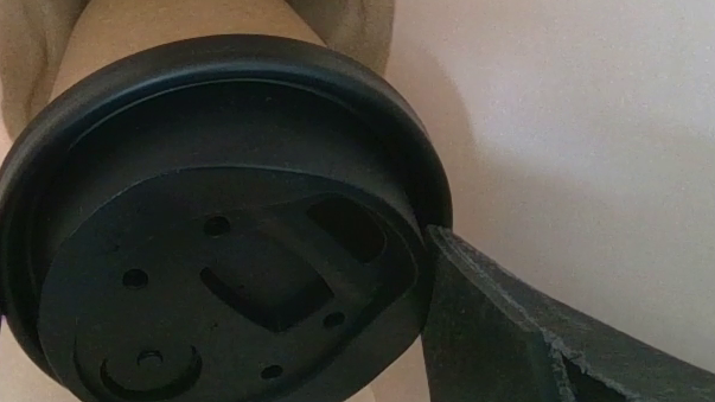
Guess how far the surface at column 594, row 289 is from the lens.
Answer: From the lens, the surface at column 594, row 289 is about 26.2 centimetres away.
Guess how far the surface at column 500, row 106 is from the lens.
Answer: From the lens, the surface at column 500, row 106 is about 24.6 centimetres away.
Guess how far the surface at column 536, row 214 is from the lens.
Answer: From the lens, the surface at column 536, row 214 is about 25.8 centimetres away.
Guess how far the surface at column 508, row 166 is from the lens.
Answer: From the lens, the surface at column 508, row 166 is about 25.4 centimetres away.
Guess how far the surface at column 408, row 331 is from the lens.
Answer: From the lens, the surface at column 408, row 331 is about 14.8 centimetres away.
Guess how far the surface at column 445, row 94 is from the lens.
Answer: From the lens, the surface at column 445, row 94 is about 25.2 centimetres away.
